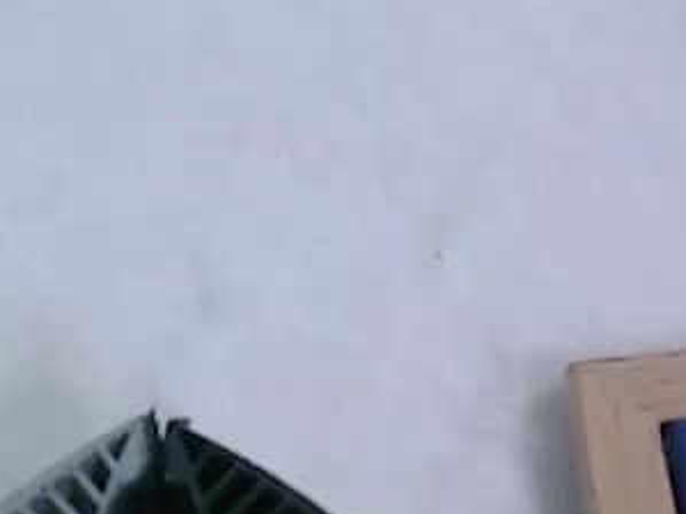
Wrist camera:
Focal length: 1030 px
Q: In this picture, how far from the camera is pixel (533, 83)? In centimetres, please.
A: 17.1 centimetres
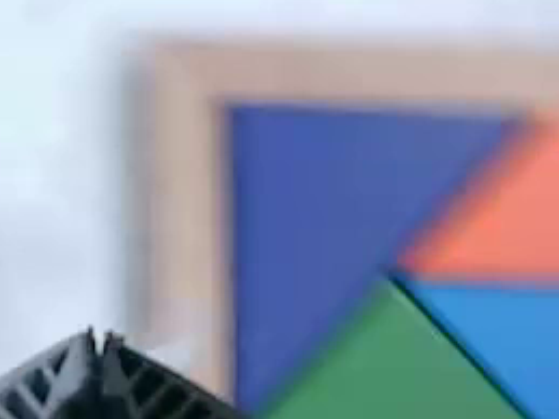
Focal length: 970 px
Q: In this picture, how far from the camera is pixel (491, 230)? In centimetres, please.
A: 15.8 centimetres
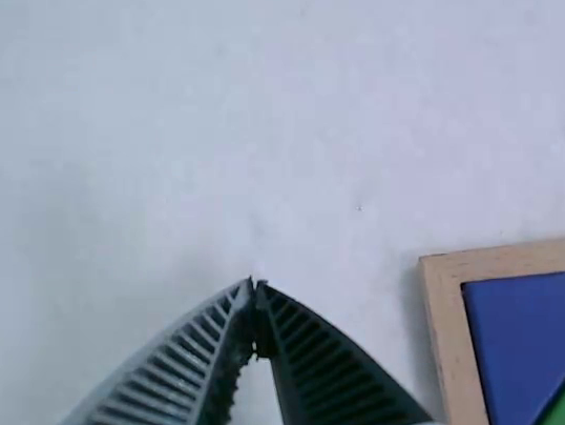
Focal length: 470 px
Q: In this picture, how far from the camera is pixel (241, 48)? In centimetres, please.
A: 19.2 centimetres
